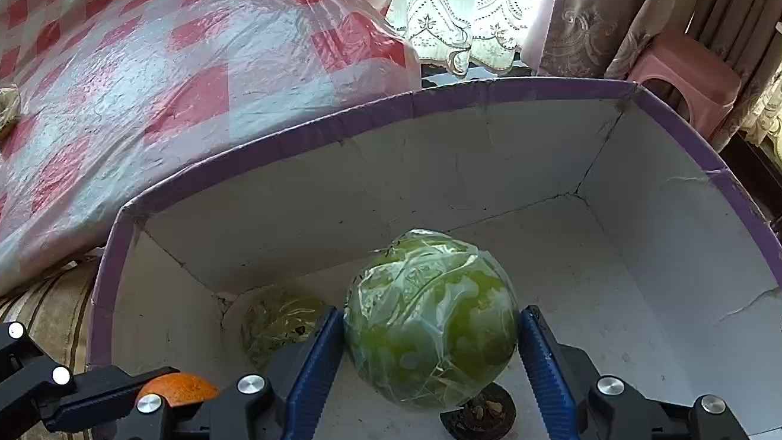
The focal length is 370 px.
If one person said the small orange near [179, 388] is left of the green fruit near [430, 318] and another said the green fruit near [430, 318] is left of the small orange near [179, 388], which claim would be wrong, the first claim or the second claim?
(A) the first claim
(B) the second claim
B
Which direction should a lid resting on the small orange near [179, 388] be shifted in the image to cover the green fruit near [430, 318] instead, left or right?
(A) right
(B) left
A
